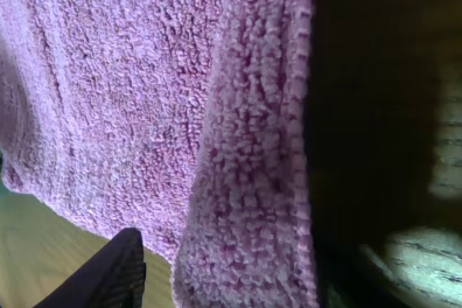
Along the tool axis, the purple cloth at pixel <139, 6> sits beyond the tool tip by 5.4 cm.
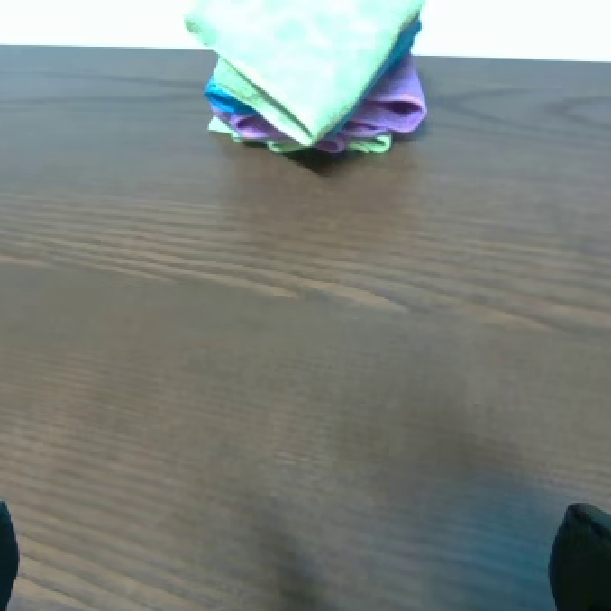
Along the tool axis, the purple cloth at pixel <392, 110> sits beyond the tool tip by 37.5 cm.
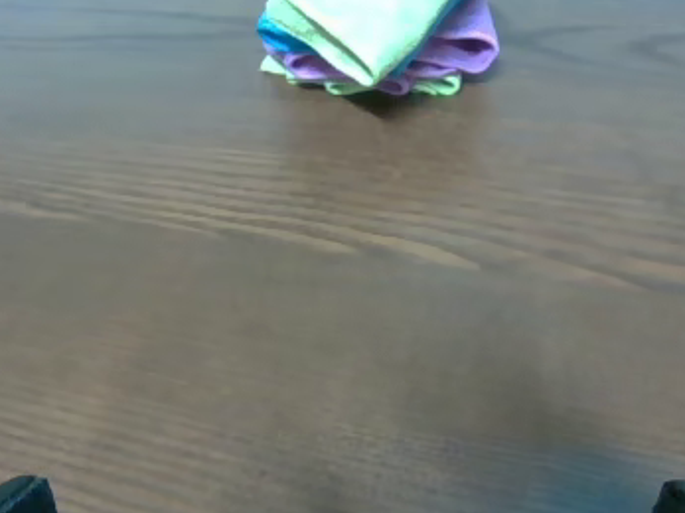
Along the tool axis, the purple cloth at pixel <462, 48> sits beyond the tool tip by 37.6 cm.
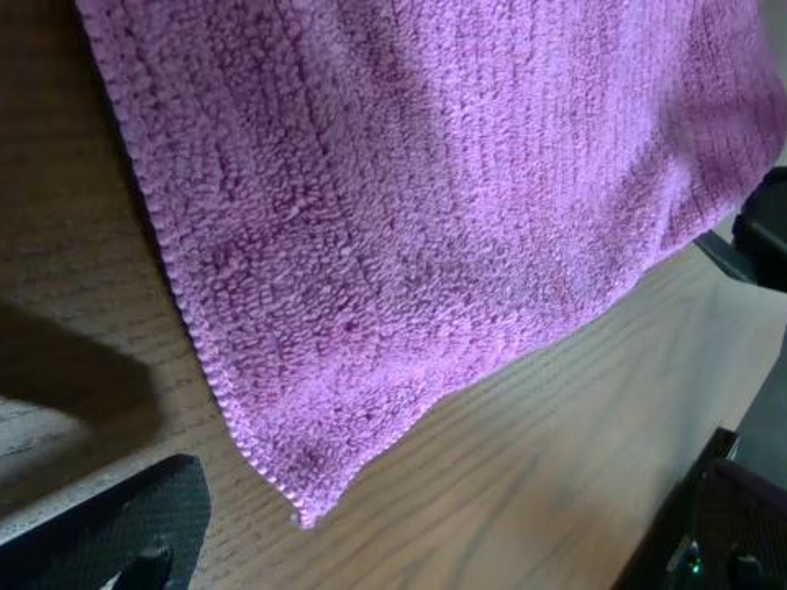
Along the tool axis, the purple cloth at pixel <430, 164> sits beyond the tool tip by 7.0 cm.
